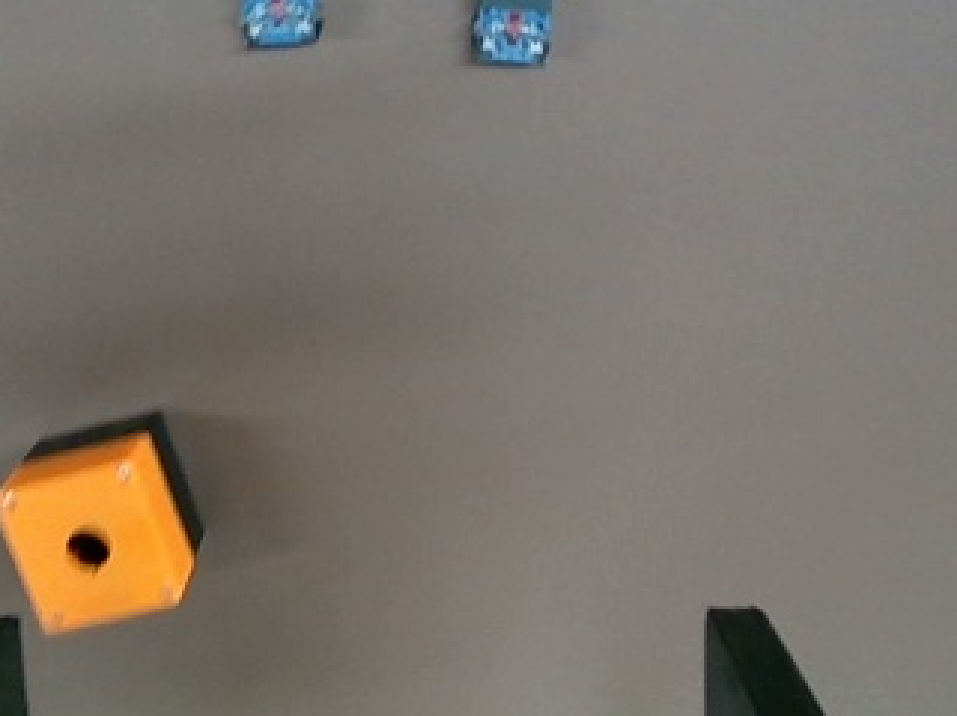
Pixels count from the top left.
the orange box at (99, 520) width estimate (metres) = 0.090
